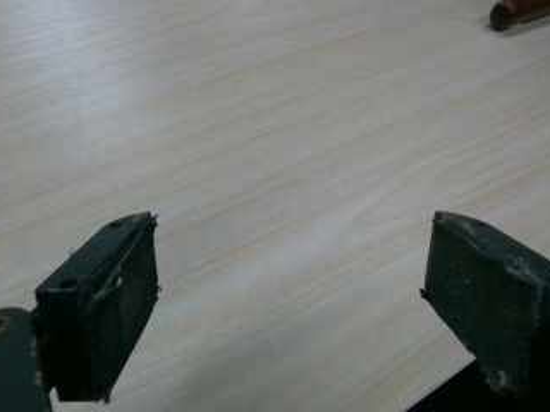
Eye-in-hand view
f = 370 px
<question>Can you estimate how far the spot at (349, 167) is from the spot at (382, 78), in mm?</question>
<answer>Just about 80mm.</answer>
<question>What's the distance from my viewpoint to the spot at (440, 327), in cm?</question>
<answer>Estimated at 14.6cm.</answer>
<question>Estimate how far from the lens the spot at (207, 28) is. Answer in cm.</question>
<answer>Close to 25.2cm.</answer>
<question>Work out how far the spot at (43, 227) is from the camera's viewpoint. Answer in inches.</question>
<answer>Estimated at 6.2in.</answer>
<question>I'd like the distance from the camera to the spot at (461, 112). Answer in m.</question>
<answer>0.219m or so.</answer>
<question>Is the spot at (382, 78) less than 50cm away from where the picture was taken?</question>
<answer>Yes</answer>
